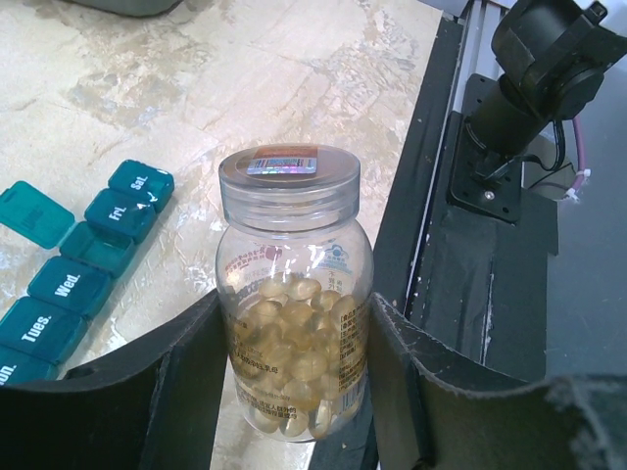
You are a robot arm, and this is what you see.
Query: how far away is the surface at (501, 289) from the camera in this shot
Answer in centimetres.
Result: 31.6 cm
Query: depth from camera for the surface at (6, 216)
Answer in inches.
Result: 8.7 in
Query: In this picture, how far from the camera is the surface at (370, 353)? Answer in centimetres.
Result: 12.7 cm
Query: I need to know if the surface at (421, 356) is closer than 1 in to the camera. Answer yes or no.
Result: no
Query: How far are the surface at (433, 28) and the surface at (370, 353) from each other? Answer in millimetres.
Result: 508 mm
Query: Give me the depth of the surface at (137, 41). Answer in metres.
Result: 0.375 m
